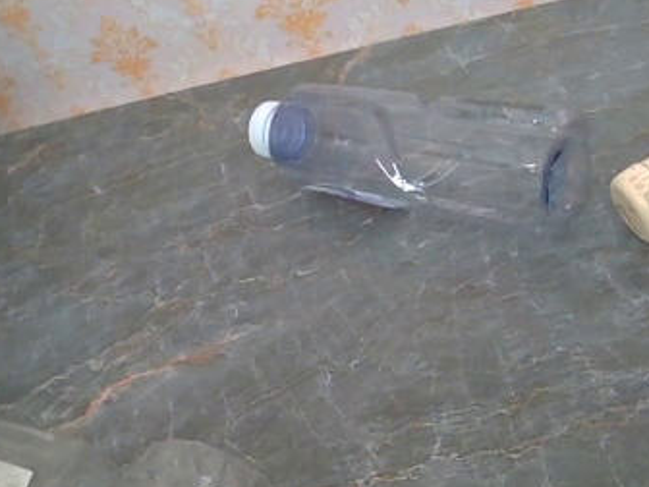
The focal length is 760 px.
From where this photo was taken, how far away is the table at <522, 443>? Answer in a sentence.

The z-distance from the camera to the table at <522, 443> is 283 mm.

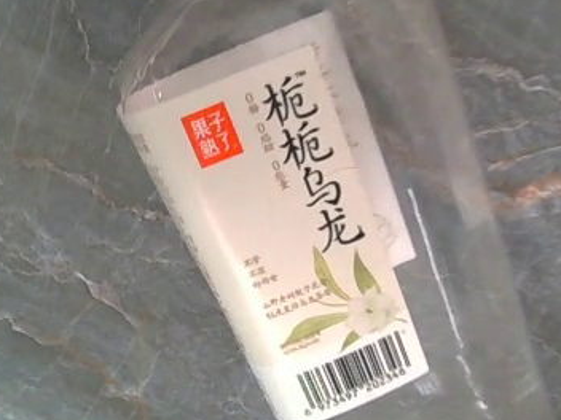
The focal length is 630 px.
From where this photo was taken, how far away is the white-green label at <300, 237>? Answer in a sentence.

The z-distance from the camera to the white-green label at <300, 237> is 131 mm.

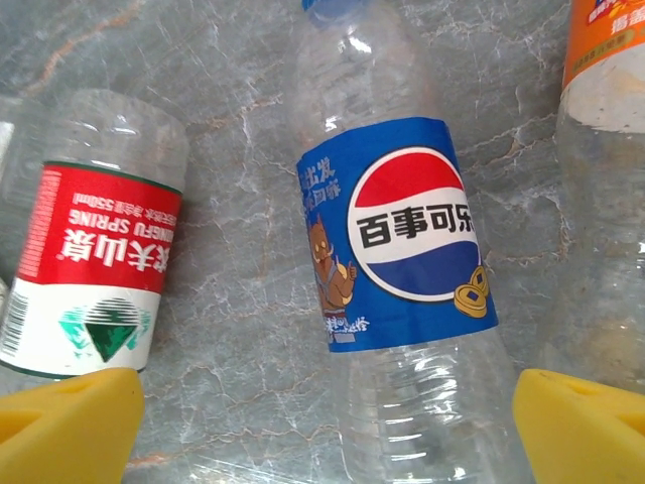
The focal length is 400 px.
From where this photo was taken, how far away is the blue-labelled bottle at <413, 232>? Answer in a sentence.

The z-distance from the camera to the blue-labelled bottle at <413, 232> is 130 mm.

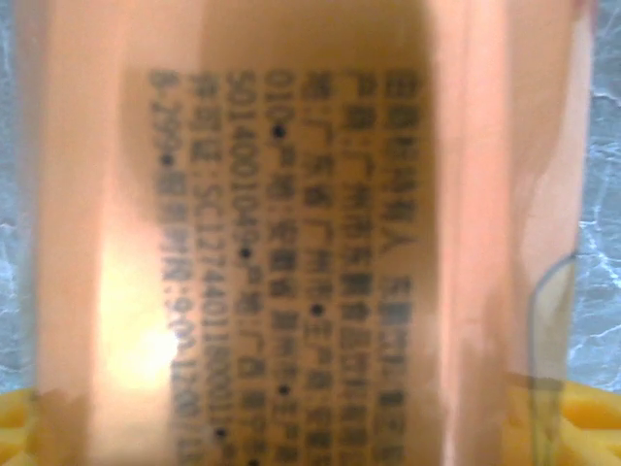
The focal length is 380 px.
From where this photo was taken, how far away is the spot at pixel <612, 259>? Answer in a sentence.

The z-distance from the camera to the spot at pixel <612, 259> is 96 mm.

